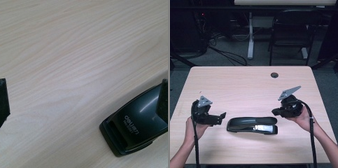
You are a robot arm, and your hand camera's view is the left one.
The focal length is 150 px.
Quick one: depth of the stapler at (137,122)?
About 16.3 centimetres
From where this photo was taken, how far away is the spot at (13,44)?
About 27.1 centimetres
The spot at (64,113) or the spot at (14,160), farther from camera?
The spot at (64,113)
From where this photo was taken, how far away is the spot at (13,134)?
About 19.1 centimetres
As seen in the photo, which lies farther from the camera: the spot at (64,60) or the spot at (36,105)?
The spot at (64,60)
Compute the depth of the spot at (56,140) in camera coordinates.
About 19.2 centimetres
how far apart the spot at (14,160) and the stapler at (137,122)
About 14.9 centimetres
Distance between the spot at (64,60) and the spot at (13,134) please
About 14.0 centimetres
